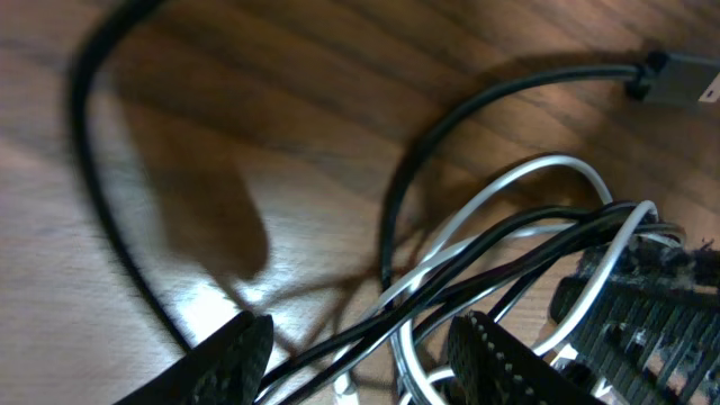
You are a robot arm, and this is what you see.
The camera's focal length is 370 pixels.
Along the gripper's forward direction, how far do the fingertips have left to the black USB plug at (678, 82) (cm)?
6.0
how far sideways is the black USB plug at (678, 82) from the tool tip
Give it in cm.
11.0 right
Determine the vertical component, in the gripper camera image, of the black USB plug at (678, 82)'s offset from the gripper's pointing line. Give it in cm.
5.4 up
